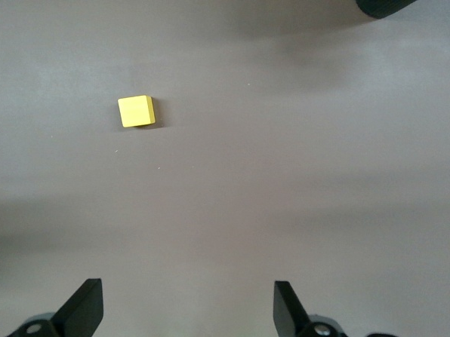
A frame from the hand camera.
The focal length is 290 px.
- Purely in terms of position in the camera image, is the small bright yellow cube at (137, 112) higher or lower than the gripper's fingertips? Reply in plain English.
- The small bright yellow cube at (137, 112) is higher in the camera image.
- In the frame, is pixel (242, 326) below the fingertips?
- Yes.
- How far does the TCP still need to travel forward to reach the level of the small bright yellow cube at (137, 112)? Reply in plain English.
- In the gripper's forward direction, the gap from the tips to the small bright yellow cube at (137, 112) measures 36.7cm.
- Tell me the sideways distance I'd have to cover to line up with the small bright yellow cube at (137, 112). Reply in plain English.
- Centering the tool tip on the small bright yellow cube at (137, 112) calls for a sideways translation of 11.4cm left.
